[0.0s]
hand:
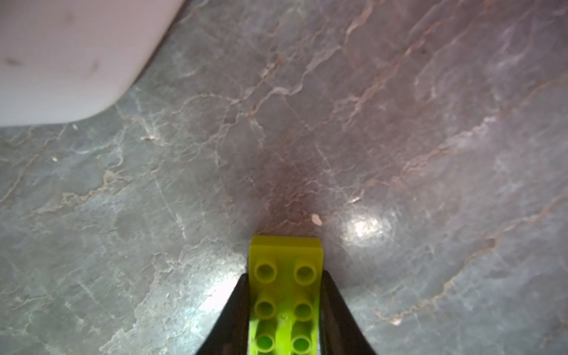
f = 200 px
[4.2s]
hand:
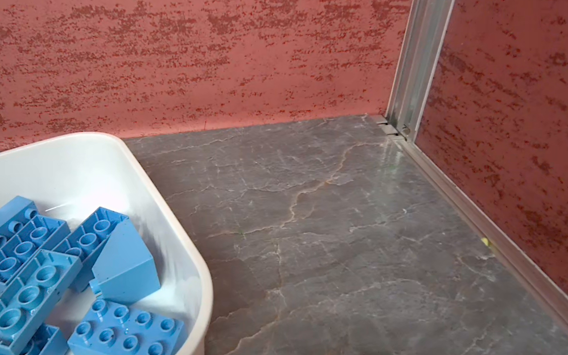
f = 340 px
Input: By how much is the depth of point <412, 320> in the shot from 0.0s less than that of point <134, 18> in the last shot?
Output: 27.9cm
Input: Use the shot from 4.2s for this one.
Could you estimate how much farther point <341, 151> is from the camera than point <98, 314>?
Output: 21.3cm
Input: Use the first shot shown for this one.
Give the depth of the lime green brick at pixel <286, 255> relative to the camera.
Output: 8.4cm
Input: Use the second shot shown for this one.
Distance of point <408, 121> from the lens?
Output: 50.9cm
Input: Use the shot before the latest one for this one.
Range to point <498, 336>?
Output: 9.8cm
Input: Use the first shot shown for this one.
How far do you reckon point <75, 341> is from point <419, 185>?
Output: 18.9cm
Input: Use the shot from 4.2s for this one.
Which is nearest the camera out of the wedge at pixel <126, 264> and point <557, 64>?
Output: the wedge at pixel <126, 264>
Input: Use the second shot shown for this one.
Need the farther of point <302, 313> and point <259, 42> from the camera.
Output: point <259, 42>
